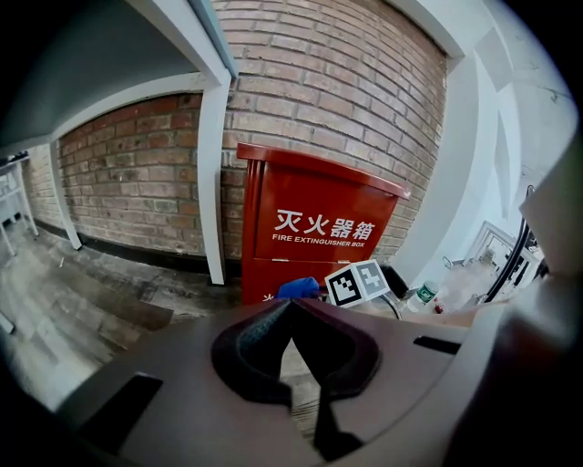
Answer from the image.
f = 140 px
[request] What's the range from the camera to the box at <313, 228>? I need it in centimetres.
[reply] 27
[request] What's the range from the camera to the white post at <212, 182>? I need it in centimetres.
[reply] 34
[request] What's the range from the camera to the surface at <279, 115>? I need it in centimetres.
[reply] 34
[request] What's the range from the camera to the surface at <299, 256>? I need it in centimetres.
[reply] 31
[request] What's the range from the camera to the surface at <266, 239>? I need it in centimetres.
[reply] 27
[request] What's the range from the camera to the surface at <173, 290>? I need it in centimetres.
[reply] 45
